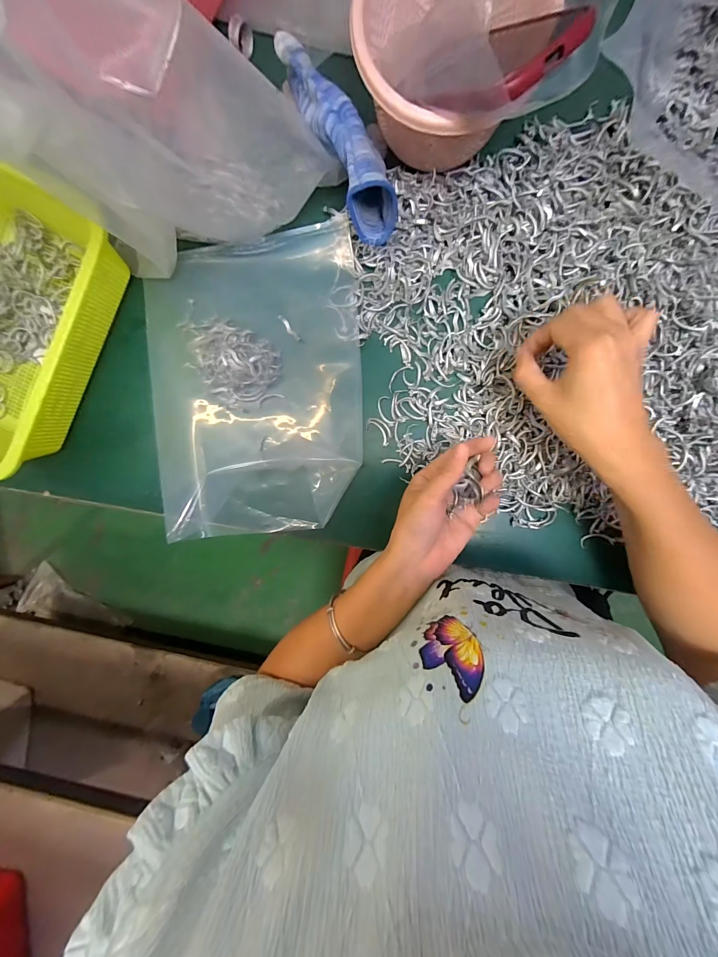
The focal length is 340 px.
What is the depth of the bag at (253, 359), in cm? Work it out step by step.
Edge pixels: (276, 233), (276, 533)
True size ≈ 30.4 cm
Size in pixels = 533 − 233 = 300 px
Distance from the camera = focal length × true size / size in pixels = 340 × 30.4 / 300 = 34.5 cm
